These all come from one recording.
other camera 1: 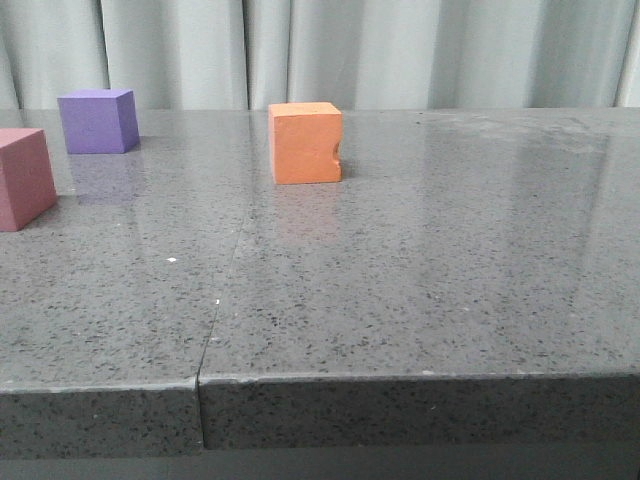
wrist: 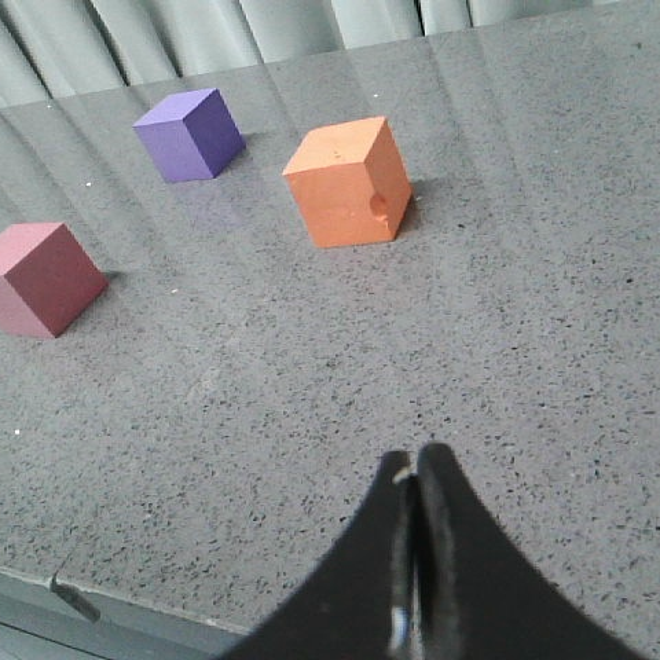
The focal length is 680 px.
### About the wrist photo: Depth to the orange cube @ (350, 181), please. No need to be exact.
432 millimeters

